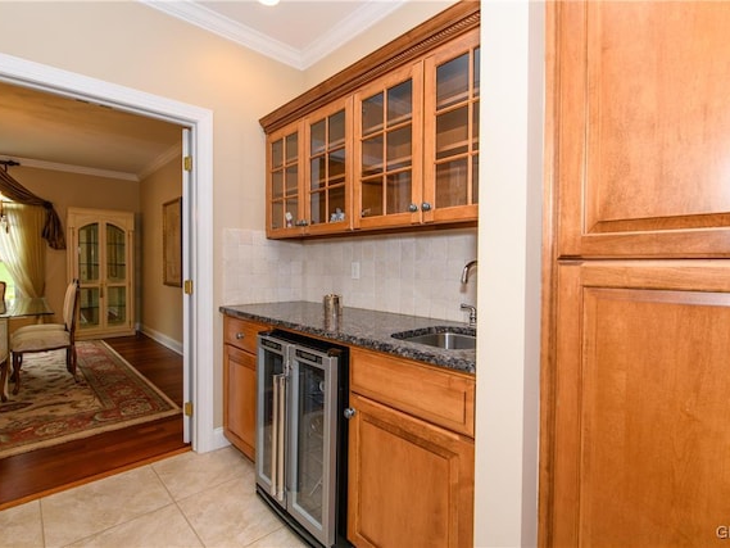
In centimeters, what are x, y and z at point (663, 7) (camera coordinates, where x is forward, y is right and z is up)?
(86, 66, 59)

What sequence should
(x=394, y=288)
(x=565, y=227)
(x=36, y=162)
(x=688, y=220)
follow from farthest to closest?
(x=36, y=162)
(x=394, y=288)
(x=565, y=227)
(x=688, y=220)

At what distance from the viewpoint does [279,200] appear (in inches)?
99.3

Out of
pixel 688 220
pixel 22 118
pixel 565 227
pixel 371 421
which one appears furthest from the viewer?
pixel 22 118

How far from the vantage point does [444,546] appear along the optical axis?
119cm

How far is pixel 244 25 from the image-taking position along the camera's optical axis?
242cm

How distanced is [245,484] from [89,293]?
5.05 meters

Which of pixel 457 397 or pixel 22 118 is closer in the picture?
pixel 457 397

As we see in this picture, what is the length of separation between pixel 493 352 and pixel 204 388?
196 cm

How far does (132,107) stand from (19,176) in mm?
4566

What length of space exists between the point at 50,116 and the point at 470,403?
182 inches

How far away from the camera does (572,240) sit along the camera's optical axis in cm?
99

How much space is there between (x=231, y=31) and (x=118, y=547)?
9.38ft

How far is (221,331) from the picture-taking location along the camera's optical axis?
2.43m

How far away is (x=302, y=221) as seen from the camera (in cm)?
231

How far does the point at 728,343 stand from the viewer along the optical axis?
0.81m

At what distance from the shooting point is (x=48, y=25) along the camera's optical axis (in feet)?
5.94

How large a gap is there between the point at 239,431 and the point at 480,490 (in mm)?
1623

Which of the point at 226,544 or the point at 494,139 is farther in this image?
the point at 226,544

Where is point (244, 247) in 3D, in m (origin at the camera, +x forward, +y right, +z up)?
(2.55, -0.82, 0.18)

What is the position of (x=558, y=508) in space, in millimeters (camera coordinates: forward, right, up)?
(1022, 512, -623)

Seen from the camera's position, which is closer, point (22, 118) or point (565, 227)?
point (565, 227)

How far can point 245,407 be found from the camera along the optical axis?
217 cm
